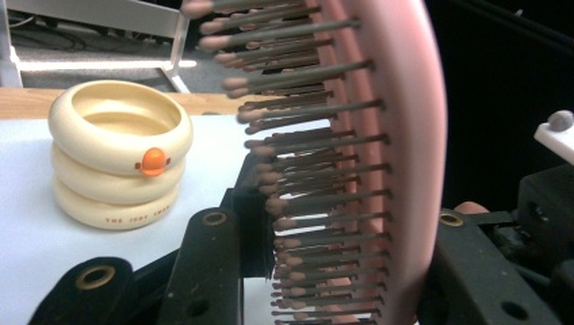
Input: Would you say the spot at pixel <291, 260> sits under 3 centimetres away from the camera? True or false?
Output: False
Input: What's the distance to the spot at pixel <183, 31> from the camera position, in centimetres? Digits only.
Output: 158.8
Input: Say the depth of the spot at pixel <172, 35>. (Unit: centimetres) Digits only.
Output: 163.1
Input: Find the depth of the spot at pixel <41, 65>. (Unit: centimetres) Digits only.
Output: 136.9
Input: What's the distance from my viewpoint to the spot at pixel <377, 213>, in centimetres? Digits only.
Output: 6.4
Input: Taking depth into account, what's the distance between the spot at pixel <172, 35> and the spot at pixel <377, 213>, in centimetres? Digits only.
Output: 184.6
